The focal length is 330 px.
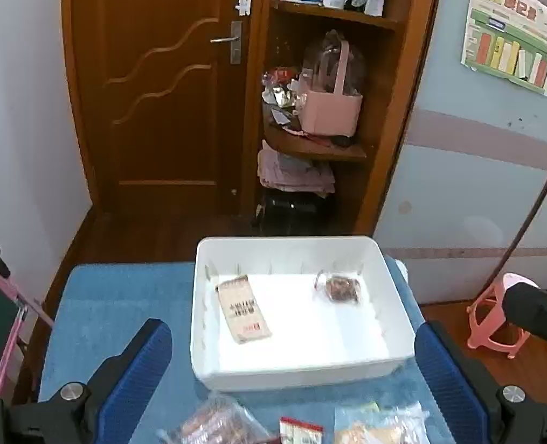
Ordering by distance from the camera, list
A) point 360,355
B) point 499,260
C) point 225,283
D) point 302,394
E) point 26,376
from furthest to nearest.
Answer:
1. point 499,260
2. point 26,376
3. point 225,283
4. point 360,355
5. point 302,394

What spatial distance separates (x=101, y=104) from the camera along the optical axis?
133.5 centimetres

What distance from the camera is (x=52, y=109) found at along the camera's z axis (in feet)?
3.717

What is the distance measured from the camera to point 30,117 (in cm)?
98.7

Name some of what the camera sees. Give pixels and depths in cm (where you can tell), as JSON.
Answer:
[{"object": "blue cloth-covered table", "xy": [114, 300], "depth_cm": 52.7}, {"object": "brown paper snack packet", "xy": [242, 316], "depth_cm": 51.4}, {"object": "white rectangular plastic tray", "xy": [303, 367], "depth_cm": 38.2}, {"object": "small clear wrapped dark snack", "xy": [340, 288]}]

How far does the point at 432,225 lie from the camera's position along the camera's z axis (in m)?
1.075

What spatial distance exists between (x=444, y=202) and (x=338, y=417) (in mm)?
861

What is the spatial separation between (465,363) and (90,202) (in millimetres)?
1878

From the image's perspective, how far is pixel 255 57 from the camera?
4.100 feet

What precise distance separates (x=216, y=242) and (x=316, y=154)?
0.506m

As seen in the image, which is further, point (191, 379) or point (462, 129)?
point (462, 129)

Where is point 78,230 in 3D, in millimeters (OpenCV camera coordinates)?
(-993, 33, 1486)

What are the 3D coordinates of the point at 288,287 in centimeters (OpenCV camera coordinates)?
(2.7, 11.6, 58.6)

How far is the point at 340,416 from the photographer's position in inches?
15.28

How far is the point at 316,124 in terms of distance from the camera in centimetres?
98.4

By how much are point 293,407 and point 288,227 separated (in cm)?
92.3

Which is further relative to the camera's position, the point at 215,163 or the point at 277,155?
the point at 215,163

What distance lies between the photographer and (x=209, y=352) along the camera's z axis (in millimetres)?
472
